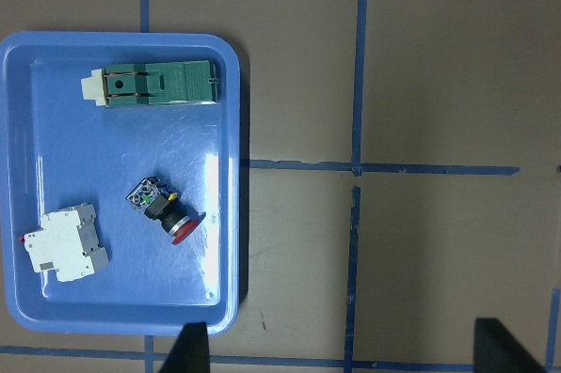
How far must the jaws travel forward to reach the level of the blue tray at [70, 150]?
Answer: Approximately 0.34 metres.
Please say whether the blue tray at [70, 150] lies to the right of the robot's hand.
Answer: No.
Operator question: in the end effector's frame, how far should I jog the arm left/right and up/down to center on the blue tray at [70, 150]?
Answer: Left 0.28 metres, up 0.04 metres.
